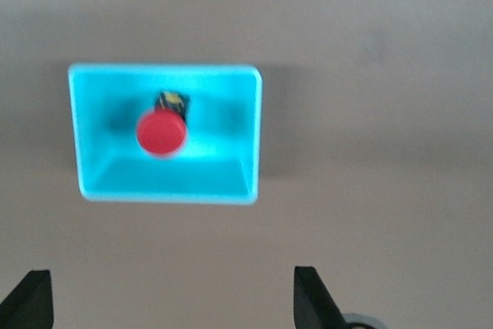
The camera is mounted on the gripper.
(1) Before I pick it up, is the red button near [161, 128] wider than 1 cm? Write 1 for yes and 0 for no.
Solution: 1
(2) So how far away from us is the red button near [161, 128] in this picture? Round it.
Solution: About 30 cm
